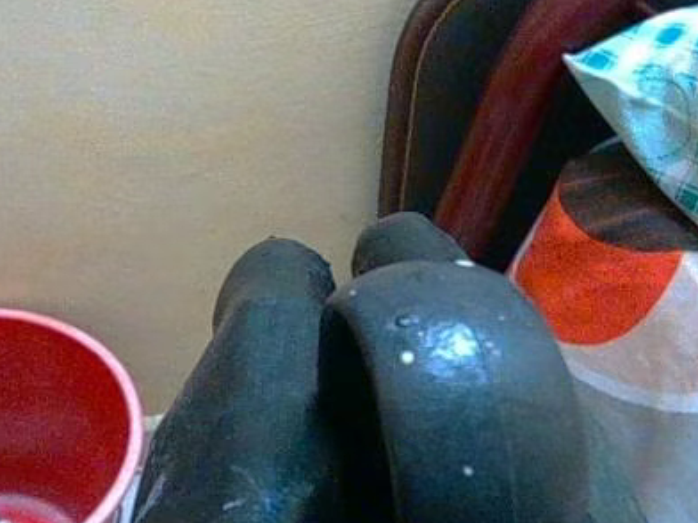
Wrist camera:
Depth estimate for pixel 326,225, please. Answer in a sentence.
In this image, the depth of pixel 326,225 is roughly 659 millimeters.
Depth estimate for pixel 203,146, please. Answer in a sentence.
In this image, the depth of pixel 203,146 is roughly 569 millimeters.
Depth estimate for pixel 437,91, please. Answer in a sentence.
In this image, the depth of pixel 437,91 is roughly 529 millimeters.
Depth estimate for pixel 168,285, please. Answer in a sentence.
In this image, the depth of pixel 168,285 is roughly 662 millimeters.
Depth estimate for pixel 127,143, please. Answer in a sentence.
In this image, the depth of pixel 127,143 is roughly 549 millimeters.
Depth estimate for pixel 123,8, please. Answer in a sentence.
In this image, the depth of pixel 123,8 is roughly 478 millimeters.
